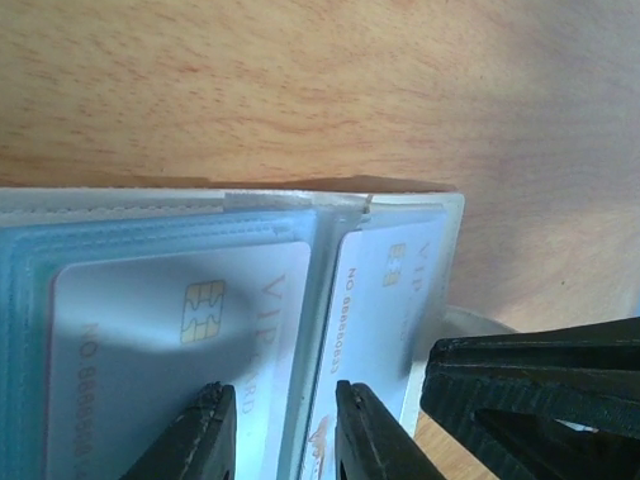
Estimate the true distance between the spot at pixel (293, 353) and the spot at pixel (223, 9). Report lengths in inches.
2.8 in

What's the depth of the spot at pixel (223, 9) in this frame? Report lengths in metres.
0.086 m

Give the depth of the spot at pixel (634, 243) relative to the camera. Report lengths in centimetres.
44.2 cm

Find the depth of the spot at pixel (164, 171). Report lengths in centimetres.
8.5 cm

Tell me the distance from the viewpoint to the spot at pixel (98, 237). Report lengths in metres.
0.071 m

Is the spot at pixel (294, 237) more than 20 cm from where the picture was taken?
no

